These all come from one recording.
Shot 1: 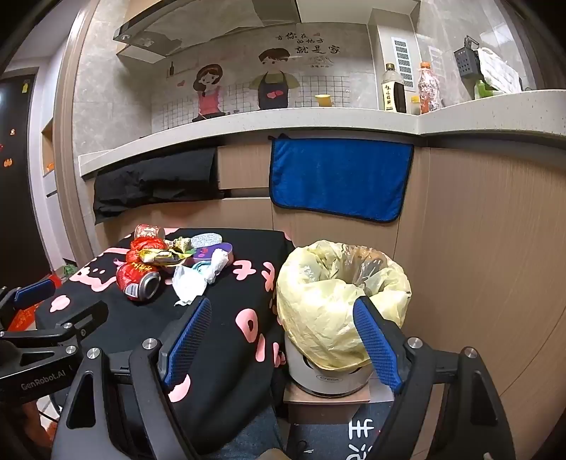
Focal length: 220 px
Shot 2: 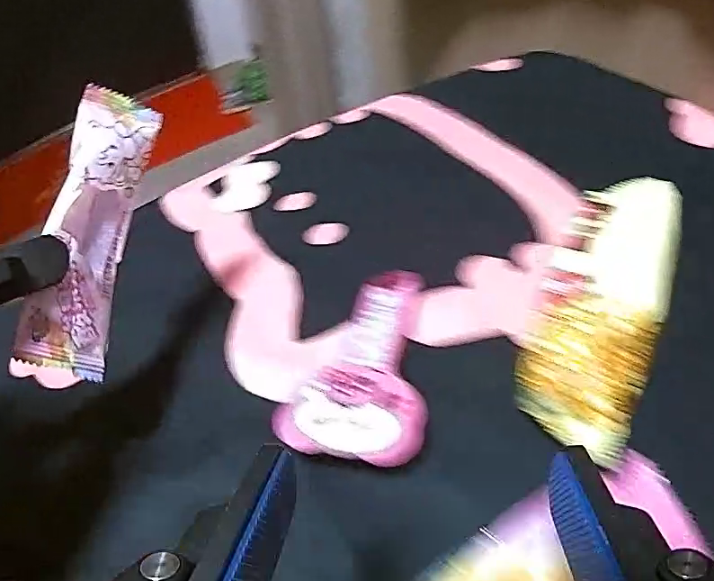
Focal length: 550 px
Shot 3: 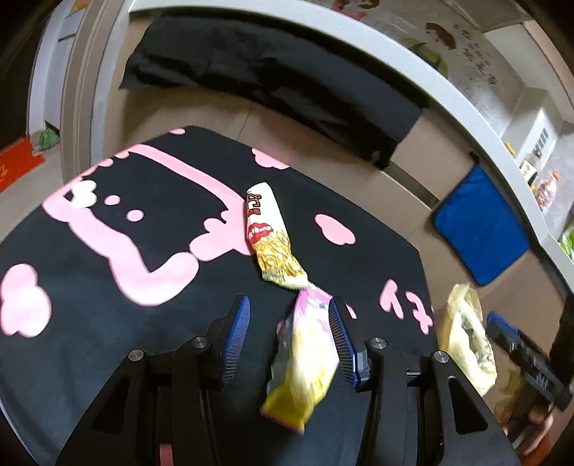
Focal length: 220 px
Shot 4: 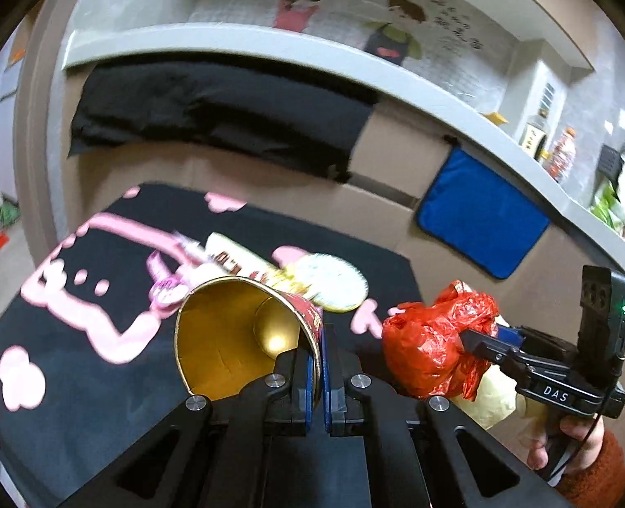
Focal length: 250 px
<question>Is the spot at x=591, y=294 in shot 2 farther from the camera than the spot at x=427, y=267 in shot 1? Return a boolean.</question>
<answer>false</answer>
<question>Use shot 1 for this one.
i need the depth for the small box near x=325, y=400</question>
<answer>approximately 15.7 inches</answer>
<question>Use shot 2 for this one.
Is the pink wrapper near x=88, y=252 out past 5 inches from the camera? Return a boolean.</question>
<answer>true</answer>
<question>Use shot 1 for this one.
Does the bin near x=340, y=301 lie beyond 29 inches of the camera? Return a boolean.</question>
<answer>false</answer>
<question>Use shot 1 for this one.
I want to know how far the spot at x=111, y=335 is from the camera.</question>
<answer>approximately 10.2 inches</answer>
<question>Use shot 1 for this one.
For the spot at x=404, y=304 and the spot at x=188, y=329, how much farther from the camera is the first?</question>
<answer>approximately 8.5 inches</answer>
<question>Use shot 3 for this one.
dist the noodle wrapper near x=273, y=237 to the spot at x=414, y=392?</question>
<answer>approximately 10.3 inches</answer>
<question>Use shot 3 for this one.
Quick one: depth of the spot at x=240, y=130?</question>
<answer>approximately 16.3 inches</answer>
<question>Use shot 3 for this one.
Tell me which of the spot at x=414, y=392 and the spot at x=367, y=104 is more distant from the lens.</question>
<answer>the spot at x=367, y=104</answer>
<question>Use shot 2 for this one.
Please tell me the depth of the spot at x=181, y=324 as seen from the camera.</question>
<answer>approximately 10.9 inches</answer>
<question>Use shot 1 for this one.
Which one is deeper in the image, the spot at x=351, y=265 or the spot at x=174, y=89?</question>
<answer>the spot at x=174, y=89</answer>
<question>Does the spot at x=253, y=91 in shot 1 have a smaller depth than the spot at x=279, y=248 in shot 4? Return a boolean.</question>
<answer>false</answer>
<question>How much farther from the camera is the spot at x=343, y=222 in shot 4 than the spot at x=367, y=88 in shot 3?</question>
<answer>8.1 inches</answer>
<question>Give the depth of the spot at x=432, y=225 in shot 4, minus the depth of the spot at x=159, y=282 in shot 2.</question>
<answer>6.7 inches</answer>
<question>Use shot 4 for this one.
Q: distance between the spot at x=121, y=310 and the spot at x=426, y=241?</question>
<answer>approximately 21.6 inches</answer>
